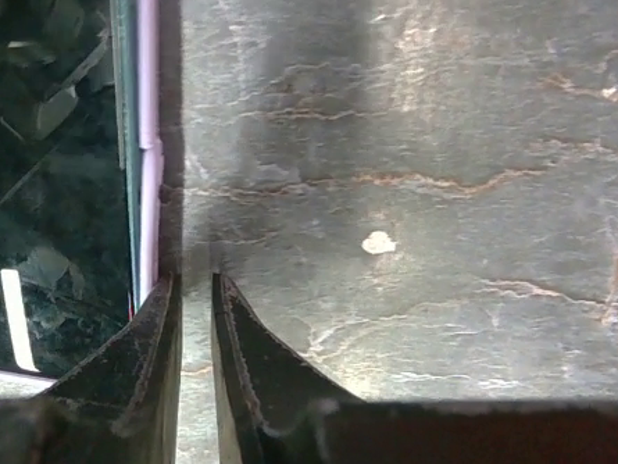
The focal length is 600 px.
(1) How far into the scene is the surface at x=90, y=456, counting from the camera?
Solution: 4cm.
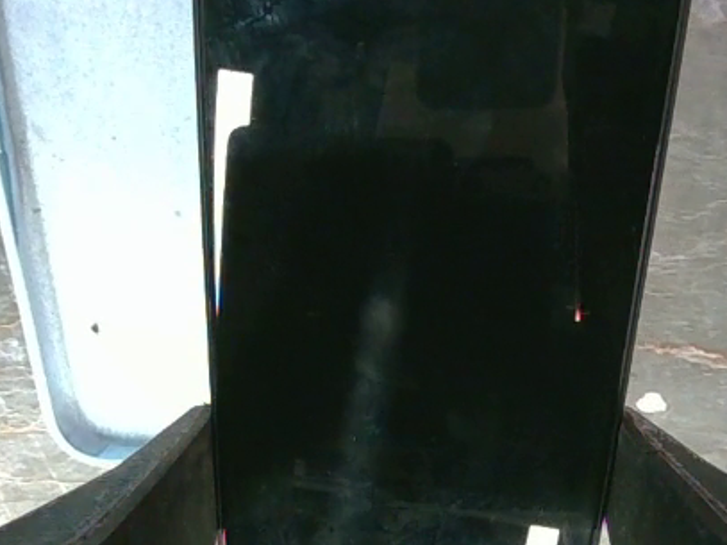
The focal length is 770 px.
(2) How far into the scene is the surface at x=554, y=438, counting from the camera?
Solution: 13cm.
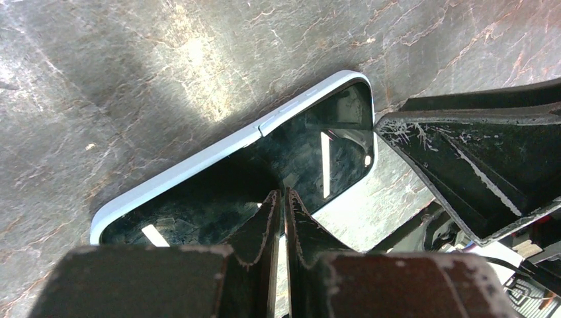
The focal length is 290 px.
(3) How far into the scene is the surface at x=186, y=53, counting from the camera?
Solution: 11cm.
